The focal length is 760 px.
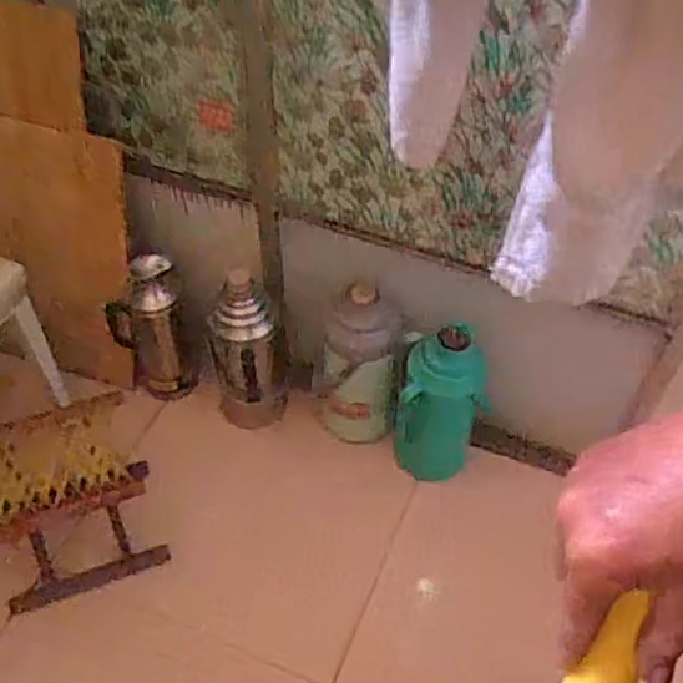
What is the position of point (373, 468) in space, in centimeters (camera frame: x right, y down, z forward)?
(6.9, 27.4, 163.9)

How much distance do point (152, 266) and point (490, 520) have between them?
35.63 inches

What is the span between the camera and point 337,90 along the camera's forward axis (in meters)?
1.213

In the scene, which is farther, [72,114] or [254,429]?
[254,429]

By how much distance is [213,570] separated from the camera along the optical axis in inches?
58.36

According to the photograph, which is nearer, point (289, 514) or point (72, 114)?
point (72, 114)

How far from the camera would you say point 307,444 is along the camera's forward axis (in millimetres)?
1631

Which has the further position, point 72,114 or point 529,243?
point 72,114

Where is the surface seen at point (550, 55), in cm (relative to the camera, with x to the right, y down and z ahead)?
(30.6, -41.9, 110.6)

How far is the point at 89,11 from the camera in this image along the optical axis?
4.073ft

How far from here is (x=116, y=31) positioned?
1.251 meters

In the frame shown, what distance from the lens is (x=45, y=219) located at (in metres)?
1.411

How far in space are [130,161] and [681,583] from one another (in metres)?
1.279

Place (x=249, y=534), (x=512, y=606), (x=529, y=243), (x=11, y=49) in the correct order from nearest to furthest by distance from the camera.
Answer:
(x=529, y=243)
(x=11, y=49)
(x=249, y=534)
(x=512, y=606)

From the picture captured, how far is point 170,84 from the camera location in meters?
1.293

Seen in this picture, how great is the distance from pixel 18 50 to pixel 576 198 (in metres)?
1.115

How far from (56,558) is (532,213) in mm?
1097

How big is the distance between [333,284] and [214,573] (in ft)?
2.005

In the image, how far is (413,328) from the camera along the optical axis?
4.908ft

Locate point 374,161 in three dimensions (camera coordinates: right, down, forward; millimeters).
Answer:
(57, -312, 1308)

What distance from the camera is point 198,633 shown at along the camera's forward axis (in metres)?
1.395

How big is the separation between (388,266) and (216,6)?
1.714 ft

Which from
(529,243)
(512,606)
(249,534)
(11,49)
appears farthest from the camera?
(512,606)
